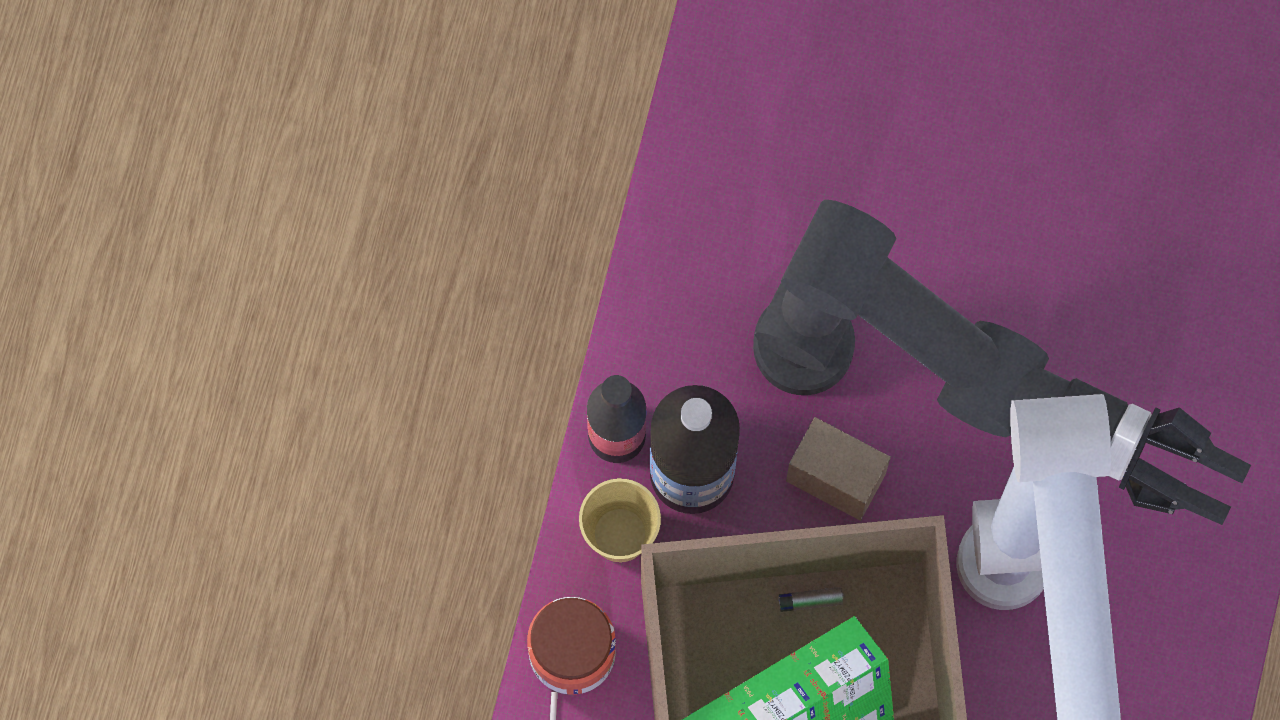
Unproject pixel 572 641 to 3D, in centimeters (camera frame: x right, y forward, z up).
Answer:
(-6.8, 472.0, -28.4)

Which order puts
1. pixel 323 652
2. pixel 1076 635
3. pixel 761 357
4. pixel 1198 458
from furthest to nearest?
pixel 323 652 → pixel 761 357 → pixel 1198 458 → pixel 1076 635

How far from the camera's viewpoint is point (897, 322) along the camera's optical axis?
4487mm

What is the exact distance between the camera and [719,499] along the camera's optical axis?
482.3cm

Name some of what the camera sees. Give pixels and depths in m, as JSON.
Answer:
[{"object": "bottle", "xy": [616, 420], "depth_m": 4.697}, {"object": "cup", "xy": [619, 519], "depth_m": 4.844}]

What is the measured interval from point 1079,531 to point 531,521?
1529 millimetres

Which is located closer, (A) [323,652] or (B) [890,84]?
(B) [890,84]

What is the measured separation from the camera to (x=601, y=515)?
4840 millimetres

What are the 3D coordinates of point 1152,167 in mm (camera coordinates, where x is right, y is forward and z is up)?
(539, 4928, 202)

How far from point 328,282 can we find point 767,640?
107.8 centimetres

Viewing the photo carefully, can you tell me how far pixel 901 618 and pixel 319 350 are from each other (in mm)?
1108

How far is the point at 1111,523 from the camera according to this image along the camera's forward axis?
4.85 m

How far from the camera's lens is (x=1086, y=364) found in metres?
4.88

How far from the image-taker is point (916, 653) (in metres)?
4.82

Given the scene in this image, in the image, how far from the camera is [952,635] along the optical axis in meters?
4.60

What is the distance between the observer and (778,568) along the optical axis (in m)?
4.79

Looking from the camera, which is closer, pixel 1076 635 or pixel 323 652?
pixel 1076 635

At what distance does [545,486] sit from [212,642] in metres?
0.44
